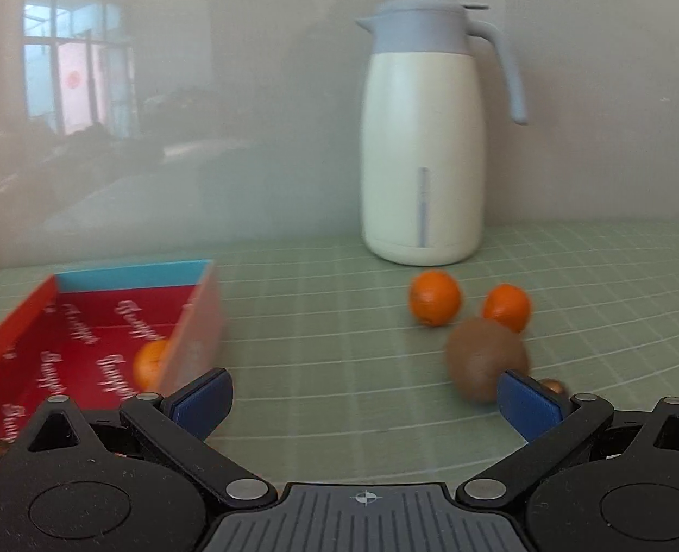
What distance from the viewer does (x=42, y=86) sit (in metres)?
0.41

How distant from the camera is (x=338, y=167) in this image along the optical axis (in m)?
0.48

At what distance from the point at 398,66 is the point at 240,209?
0.27 m

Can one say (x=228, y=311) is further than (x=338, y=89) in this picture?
No

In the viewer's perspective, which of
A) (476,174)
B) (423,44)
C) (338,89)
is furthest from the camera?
(338,89)

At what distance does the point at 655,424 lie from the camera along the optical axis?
0.217 feet

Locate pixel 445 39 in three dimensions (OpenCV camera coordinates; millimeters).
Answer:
(94, -216, 315)

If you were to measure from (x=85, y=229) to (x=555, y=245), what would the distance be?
0.62 m

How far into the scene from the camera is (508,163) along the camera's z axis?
1.563 ft

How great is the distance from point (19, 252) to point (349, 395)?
1.963 feet

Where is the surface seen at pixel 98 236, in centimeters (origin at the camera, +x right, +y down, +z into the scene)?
(-34.6, -5.6, 50.6)

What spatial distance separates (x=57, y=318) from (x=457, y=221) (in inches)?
15.38

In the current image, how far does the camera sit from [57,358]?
0.929 feet

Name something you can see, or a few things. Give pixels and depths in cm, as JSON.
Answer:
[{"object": "green checked tablecloth", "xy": [339, 333], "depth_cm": 31.1}, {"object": "kiwi", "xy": [485, 357], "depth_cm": 21.8}]

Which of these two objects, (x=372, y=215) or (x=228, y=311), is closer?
(x=228, y=311)

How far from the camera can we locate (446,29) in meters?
0.31

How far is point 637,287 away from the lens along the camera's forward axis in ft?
1.08

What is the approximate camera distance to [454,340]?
238 millimetres
